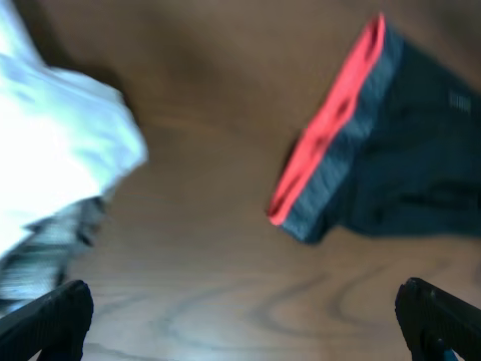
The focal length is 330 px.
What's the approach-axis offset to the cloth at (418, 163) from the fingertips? I'd say 35.9 centimetres.
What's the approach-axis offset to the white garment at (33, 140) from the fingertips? I'd say 16.7 centimetres.
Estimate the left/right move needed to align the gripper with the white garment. 16.4 centimetres left.
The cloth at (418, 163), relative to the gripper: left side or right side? That's right.
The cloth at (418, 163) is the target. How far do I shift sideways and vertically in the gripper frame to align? The gripper should go 24.8 centimetres right and 11.1 centimetres down.
